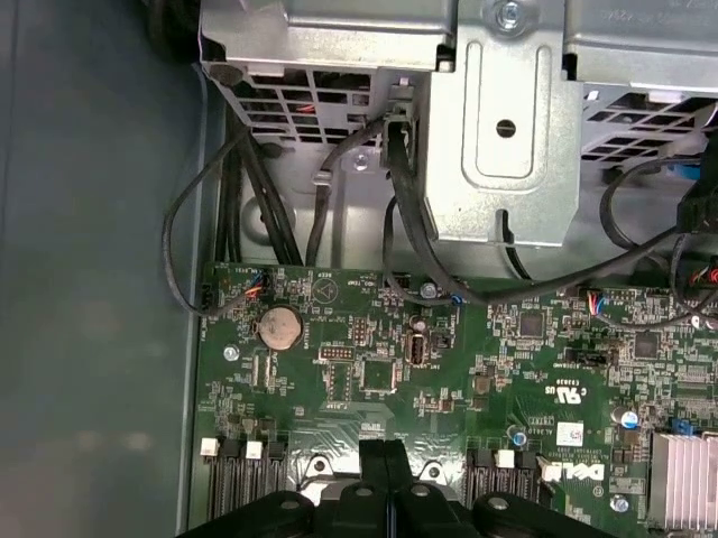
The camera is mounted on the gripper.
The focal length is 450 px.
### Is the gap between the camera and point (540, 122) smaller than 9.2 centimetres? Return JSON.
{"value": false}

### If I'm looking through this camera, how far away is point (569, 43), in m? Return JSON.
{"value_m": 0.140}

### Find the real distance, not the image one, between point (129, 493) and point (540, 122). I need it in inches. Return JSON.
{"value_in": 7.5}

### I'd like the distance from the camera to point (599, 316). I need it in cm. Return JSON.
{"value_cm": 20.1}

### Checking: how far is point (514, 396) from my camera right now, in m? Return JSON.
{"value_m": 0.218}

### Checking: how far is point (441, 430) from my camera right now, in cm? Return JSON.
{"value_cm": 21.7}

